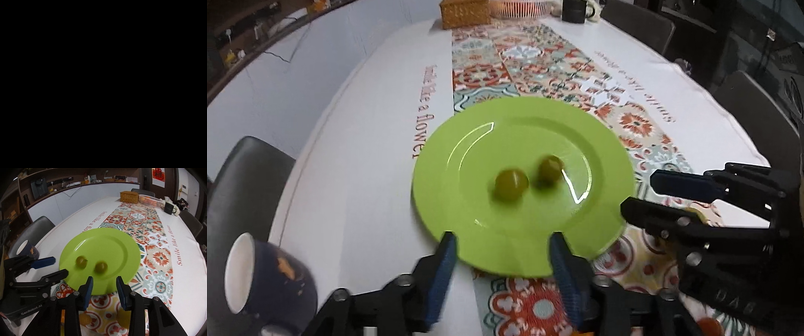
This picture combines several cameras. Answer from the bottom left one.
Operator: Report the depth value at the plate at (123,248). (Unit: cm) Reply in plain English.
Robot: The distance from the camera to the plate at (123,248) is 21.7 centimeters.
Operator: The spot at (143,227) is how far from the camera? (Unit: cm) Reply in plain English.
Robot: The spot at (143,227) lies at roughly 29.3 centimeters from the camera.
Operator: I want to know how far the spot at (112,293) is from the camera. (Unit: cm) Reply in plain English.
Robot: Measured from the camera, the spot at (112,293) is 15.6 centimeters away.
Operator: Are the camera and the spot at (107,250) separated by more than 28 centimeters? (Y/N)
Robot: N
